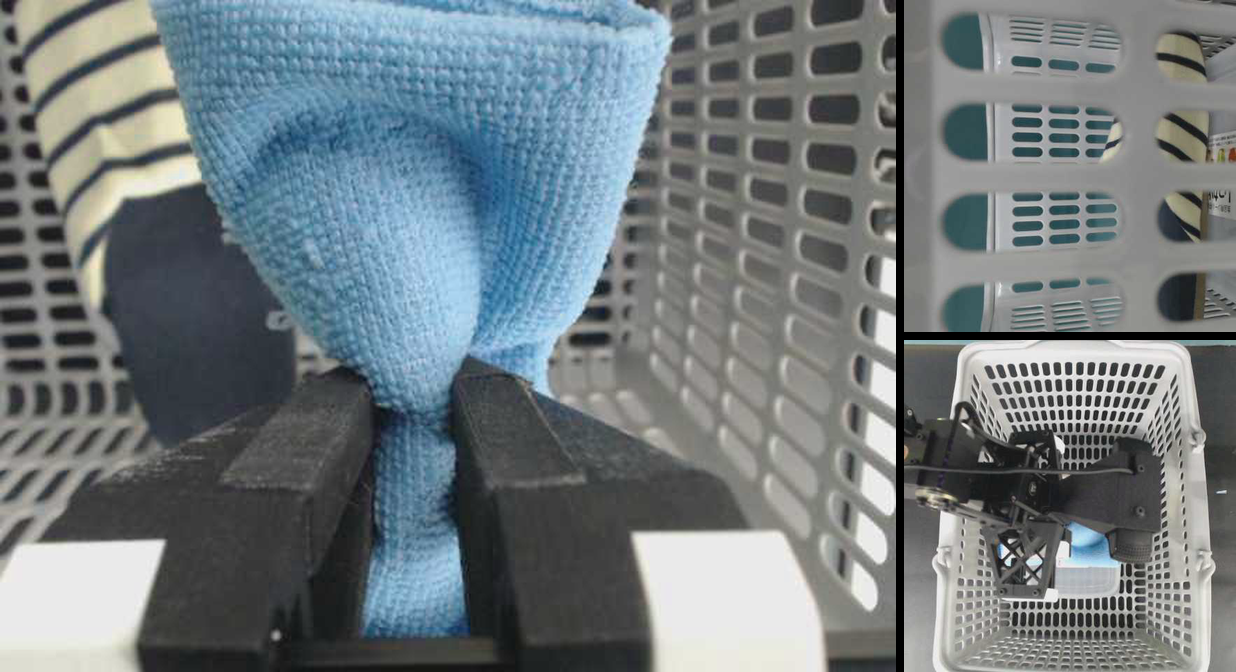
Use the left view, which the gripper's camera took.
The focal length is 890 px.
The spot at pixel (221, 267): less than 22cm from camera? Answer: no
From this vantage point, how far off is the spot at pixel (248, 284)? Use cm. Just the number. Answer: 37.7
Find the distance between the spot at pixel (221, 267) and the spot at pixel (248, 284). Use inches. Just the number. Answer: 0.5
